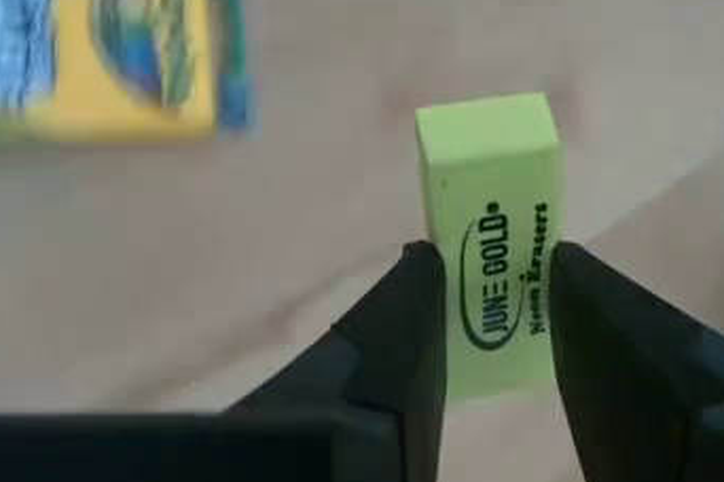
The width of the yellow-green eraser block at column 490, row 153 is 17 mm.
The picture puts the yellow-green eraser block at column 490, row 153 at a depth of 96 mm.
